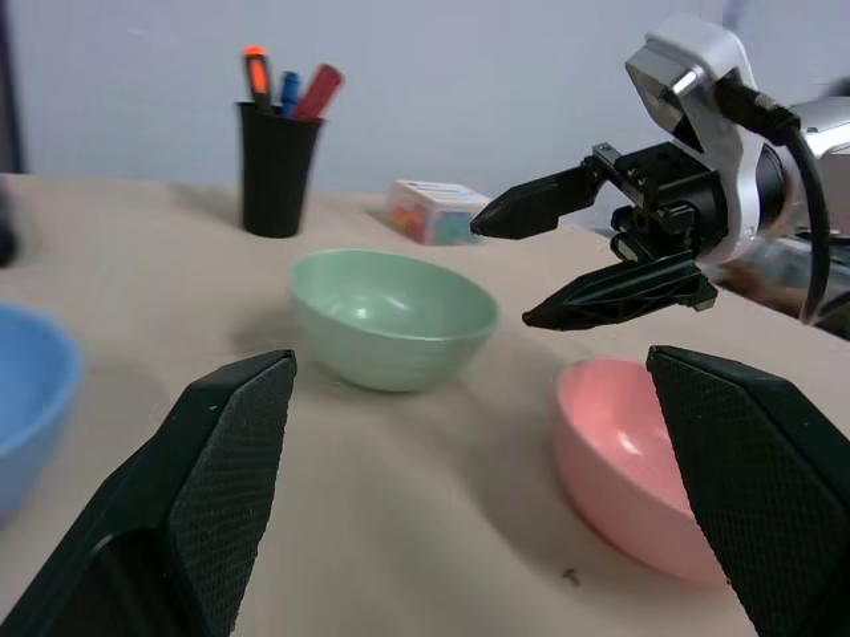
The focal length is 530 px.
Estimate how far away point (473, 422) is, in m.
0.31
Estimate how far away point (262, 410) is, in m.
0.08
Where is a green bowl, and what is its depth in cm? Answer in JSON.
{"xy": [392, 319], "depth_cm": 37.3}
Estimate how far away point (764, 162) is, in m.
0.24
